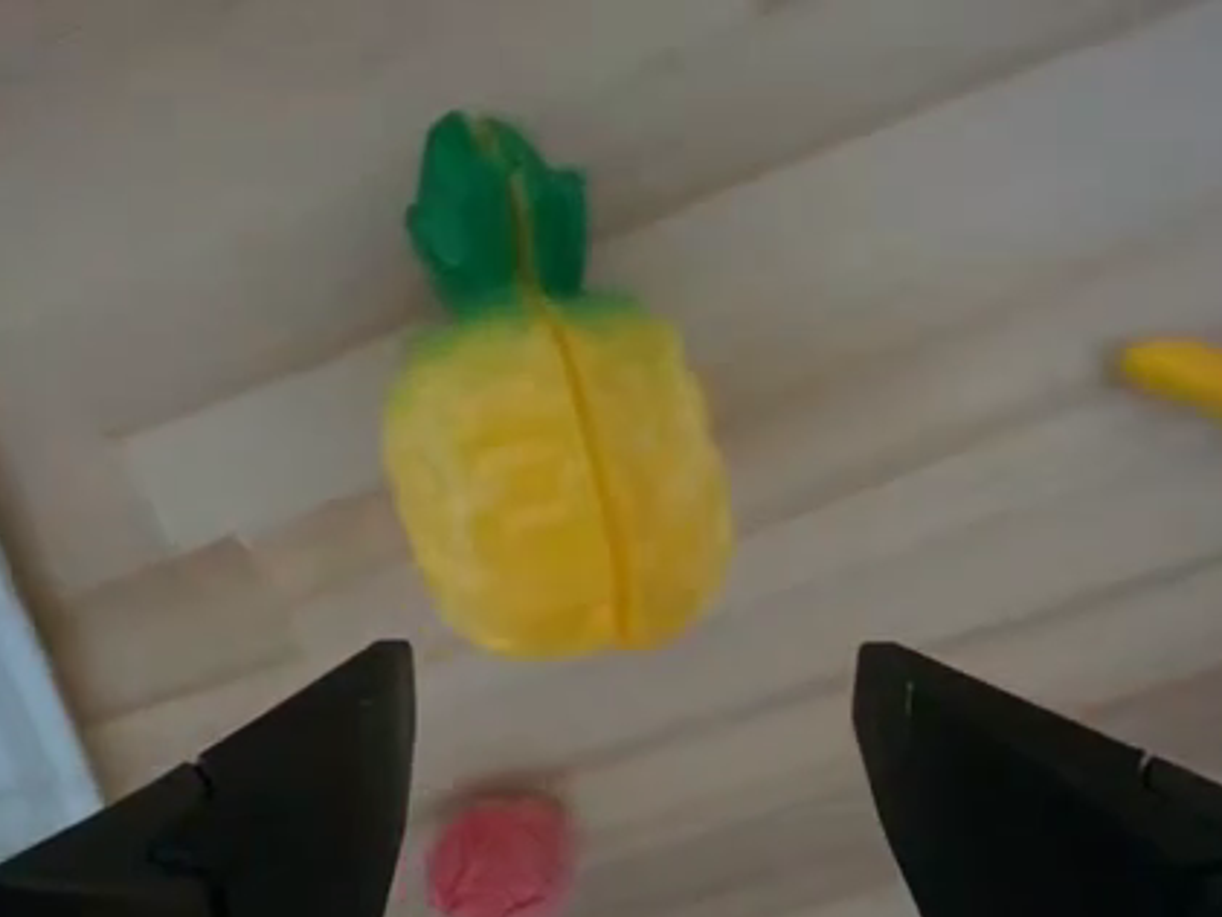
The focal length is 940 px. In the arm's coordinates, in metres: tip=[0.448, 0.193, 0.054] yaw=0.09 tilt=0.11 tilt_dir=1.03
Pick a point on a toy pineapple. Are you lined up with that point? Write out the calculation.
Toy pineapple: pixel (550, 448)
Going straight down, the gripper lands at: (616, 628)
Error right in the picture ≈ -0.009 m
Error up in the picture ≈ 0.025 m
Picture right, in the arm's axes = (cos(yaw), sin(yaw)) = (cos(0.09), sin(0.09)) = (0.996, 0.090)
Picture up, in the arm's axes = (-sin(yaw), cos(yaw)) = (-0.090, 0.996)
Move = error right · picture right + error up · picture up = -0.009 · (0.996, 0.090) + 0.025 · (-0.090, 0.996) = (-0.011, 0.024) m
New position = tip + move = (0.448, 0.193) + (-0.011, 0.024) = (0.437, 0.217) m
Distance to move = √((-0.011)² + 0.024²) = 0.026 m
Lined up (within 0.02 m)? 0.026 ≥ 0.02, so no
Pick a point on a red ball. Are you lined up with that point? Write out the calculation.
Red ball: pixel (503, 843)
Going straight down, the gripper lands at: (616, 628)
Error right in the picture ≈ -0.017 m
Error up in the picture ≈ -0.057 m
Picture right, in the arm's axes = (cos(yaw), sin(yaw)) = (cos(0.09), sin(0.09)) = (0.996, 0.090)
Picture up, in the arm's axes = (-sin(yaw), cos(yaw)) = (-0.090, 0.996)
Move = error right · picture right + error up · picture up = -0.017 · (0.996, 0.090) + (-0.057) · (-0.090, 0.996) = (-0.012, -0.058) m
New position = tip + move = (0.448, 0.193) + (-0.012, -0.058) = (0.436, 0.135) m
Distance to move = √((-0.012)² + (-0.058)²) = 0.059 m
Lined up (within 0.02 m)? 0.059 ≥ 0.02, so no
